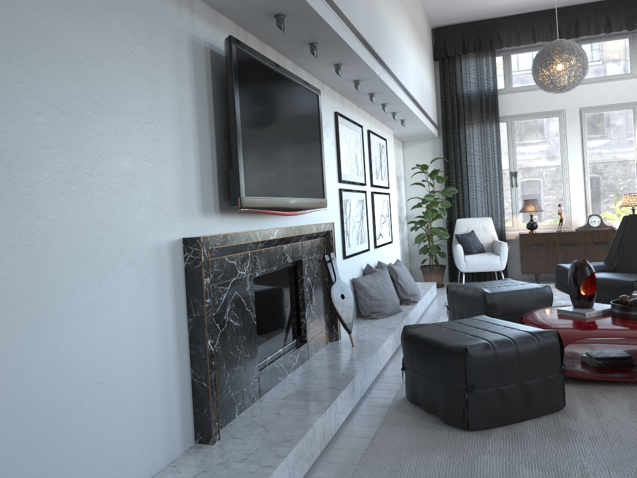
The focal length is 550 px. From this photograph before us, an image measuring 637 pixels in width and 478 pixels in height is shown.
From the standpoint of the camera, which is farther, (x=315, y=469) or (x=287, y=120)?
(x=287, y=120)

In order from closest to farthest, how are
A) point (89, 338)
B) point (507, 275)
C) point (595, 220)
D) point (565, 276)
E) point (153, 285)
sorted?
point (89, 338)
point (153, 285)
point (565, 276)
point (595, 220)
point (507, 275)

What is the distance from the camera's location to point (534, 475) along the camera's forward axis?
1.97 metres

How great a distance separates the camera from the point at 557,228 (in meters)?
6.82

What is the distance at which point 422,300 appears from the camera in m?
5.09

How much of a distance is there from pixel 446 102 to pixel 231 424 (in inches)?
228

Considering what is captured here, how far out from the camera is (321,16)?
256 centimetres

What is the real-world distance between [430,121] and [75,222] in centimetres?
537

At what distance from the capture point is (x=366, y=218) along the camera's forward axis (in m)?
4.74

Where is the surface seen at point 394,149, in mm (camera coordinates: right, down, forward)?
(939, -834, 6847)

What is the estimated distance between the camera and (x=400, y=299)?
15.7ft

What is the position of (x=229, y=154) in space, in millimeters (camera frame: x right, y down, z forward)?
(-395, -275, 2437)

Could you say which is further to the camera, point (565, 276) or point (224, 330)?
point (565, 276)

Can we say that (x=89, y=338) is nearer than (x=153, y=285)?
Yes

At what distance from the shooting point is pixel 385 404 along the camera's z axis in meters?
2.77

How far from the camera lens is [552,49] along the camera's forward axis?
17.2 ft

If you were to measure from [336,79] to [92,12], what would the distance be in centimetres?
227

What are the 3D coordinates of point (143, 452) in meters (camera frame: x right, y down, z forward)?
(-0.56, 0.75, 1.76)

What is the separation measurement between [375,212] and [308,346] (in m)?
2.16

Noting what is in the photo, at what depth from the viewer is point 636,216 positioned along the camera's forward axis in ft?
15.2

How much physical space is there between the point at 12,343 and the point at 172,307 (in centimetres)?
67

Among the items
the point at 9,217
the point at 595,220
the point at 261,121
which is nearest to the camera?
the point at 9,217

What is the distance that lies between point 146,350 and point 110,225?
44cm
